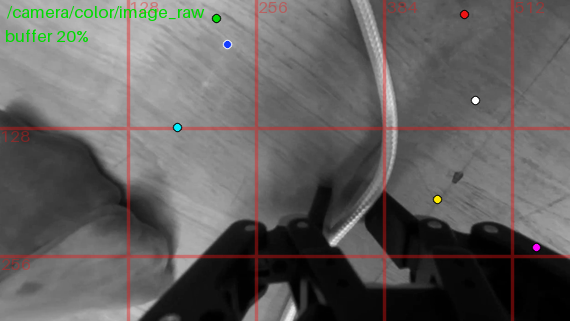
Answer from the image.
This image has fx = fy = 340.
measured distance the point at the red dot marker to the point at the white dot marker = 4 cm
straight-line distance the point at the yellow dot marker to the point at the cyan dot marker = 13 cm
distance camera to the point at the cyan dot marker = 16 cm
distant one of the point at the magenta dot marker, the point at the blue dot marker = The point at the blue dot marker
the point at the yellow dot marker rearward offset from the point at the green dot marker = 3 cm
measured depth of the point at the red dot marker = 14 cm
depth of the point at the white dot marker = 15 cm
